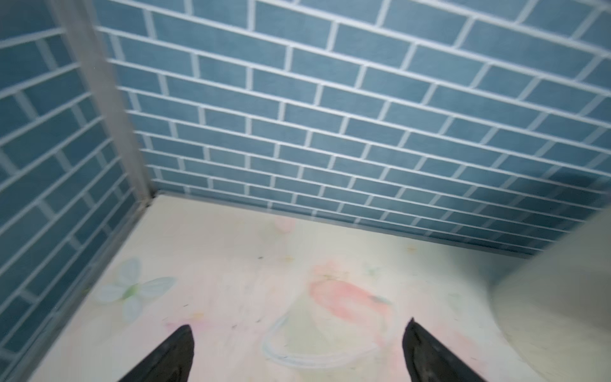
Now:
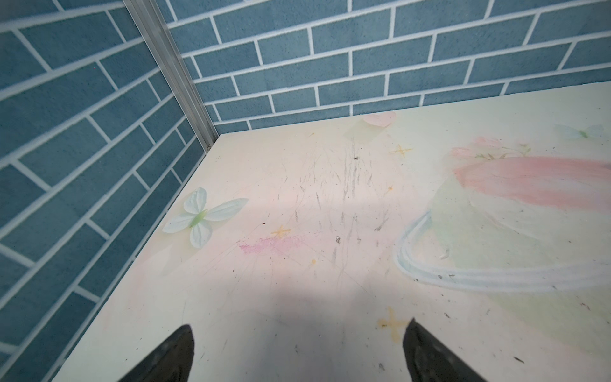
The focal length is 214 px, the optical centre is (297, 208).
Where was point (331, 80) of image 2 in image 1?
[258, 185]
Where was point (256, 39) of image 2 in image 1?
[207, 146]
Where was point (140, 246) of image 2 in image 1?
[62, 301]
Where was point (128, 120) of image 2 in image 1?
[74, 194]
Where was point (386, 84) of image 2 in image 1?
[294, 198]
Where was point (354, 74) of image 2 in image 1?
[274, 187]
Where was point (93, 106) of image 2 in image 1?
[47, 191]
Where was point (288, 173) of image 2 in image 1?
[211, 259]
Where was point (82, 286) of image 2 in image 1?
[7, 348]
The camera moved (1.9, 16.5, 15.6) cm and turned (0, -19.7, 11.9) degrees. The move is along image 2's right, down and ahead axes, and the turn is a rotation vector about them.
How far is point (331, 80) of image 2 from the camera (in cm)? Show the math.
Match in image 1: (258, 185)
Lens distortion: small, but non-square pixels can throw off triangulation
Depth ≈ 38.9 cm
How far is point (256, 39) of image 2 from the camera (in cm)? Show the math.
Match in image 1: (207, 146)
Lens distortion: small, but non-square pixels can throw off triangulation
Depth ≈ 36.1 cm
